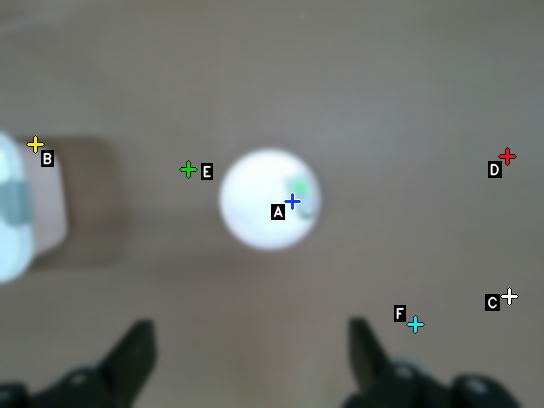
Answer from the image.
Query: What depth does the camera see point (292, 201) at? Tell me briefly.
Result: Around 62.1 cm.
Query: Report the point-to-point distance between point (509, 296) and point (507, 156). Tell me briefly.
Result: Looks like 27.5 cm.
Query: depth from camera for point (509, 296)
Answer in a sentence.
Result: I'd estimate 64.6 cm.
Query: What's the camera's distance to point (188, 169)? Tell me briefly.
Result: 62.1 cm from the camera.
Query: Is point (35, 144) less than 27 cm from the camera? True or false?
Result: False.
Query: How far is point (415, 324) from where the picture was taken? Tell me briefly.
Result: Maybe 65.3 cm.
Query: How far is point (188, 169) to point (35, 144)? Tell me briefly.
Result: Best guess: 26.8 cm.
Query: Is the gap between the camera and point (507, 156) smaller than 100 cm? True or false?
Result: True.
